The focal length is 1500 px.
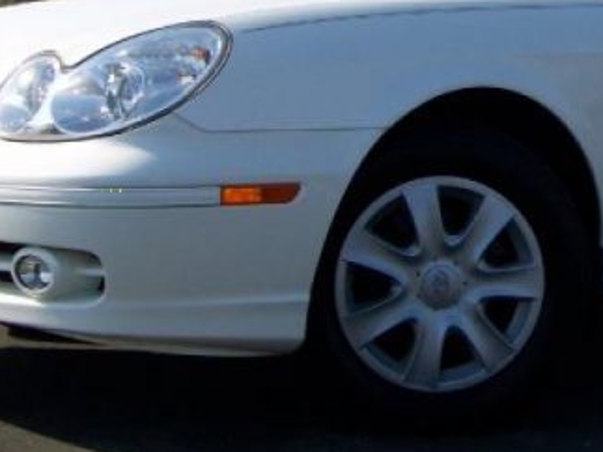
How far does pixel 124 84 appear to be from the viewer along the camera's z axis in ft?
10.9

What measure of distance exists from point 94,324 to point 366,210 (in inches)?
25.8

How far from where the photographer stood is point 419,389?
3.53m

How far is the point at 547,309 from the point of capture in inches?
143

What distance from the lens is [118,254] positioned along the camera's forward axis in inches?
127

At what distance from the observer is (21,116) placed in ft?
11.2

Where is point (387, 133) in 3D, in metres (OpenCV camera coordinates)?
(0.20, -0.21, 3.46)

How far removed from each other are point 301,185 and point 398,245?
13.9 inches

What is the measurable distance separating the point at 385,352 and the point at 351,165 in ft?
1.64

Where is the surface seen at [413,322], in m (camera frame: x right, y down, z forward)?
(0.26, 0.23, 3.55)

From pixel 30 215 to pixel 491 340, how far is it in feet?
3.66

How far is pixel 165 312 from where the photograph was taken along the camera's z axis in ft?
10.8

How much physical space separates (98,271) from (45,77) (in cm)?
47

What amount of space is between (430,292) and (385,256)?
0.46ft

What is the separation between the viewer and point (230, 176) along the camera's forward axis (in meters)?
3.26

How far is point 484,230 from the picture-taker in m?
3.57

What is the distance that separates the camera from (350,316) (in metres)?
3.49

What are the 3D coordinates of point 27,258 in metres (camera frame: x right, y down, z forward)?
(-0.59, 0.07, 3.34)

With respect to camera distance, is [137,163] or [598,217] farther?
[598,217]
